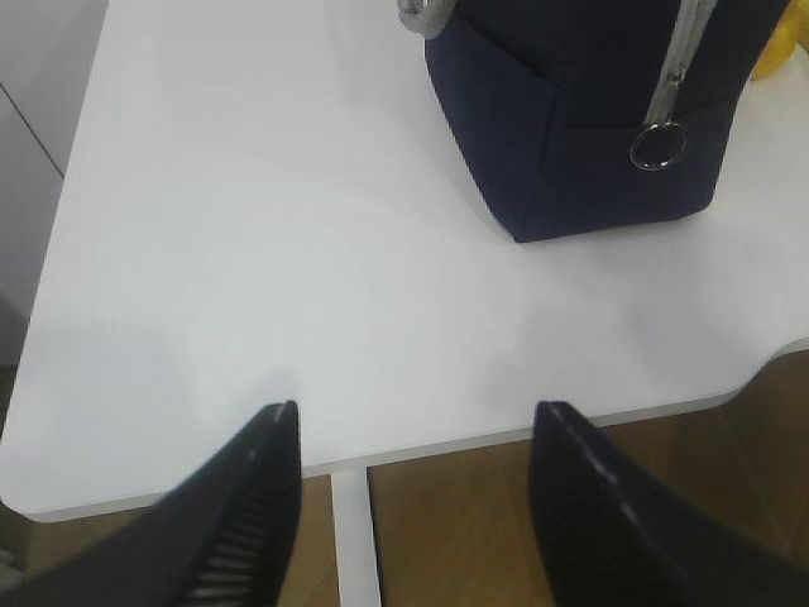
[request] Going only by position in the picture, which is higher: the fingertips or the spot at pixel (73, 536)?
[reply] the fingertips
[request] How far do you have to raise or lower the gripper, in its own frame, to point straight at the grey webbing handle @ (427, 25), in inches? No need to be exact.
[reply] 3in up
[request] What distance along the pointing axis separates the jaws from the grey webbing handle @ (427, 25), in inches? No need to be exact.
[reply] about 14in
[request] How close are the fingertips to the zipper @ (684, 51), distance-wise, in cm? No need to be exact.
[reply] about 32cm
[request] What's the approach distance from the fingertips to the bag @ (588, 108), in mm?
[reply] about 280mm
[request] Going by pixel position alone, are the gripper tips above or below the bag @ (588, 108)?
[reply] below
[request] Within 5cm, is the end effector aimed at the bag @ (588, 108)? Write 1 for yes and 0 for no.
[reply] 0
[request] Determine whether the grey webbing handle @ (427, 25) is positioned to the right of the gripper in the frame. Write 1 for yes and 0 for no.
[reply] 1
